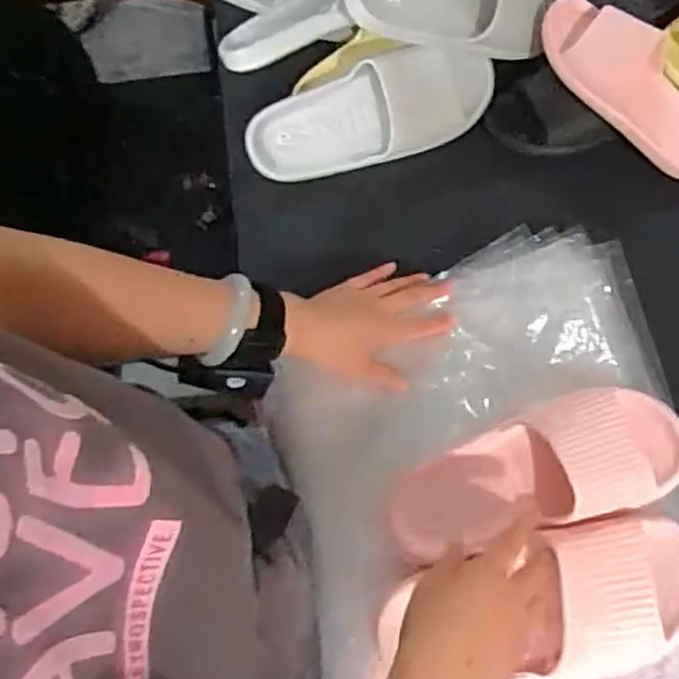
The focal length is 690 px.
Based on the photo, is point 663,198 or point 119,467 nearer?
point 119,467

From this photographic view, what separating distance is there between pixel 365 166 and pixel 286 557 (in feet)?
1.404

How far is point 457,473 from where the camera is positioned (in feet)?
2.002

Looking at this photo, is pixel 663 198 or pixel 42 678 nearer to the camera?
pixel 42 678

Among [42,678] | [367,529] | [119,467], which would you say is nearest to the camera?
[42,678]

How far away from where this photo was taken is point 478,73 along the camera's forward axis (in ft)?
2.304

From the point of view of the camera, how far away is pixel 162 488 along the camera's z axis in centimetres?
38.0

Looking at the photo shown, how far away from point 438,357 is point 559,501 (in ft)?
0.598

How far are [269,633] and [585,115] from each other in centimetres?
56.2

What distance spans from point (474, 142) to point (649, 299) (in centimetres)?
26.0

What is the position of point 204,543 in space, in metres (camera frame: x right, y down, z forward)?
(-0.062, 0.101, 0.410)

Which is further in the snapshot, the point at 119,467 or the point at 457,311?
the point at 457,311

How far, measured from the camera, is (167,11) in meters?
1.790

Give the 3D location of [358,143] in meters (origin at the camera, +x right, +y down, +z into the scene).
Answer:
(0.024, -0.216, 0.747)

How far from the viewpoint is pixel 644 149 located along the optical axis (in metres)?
0.678

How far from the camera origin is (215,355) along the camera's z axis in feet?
1.827

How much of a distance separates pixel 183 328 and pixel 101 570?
0.203 metres

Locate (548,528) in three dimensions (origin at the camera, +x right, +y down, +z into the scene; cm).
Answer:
(17.1, 14.9, 55.8)

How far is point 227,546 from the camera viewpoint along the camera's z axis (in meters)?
0.427

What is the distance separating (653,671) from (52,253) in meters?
0.528

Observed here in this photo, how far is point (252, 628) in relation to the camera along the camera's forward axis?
444 mm

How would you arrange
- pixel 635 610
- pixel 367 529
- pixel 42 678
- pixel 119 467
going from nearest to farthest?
pixel 42 678 < pixel 119 467 < pixel 635 610 < pixel 367 529

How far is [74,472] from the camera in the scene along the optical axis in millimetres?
332
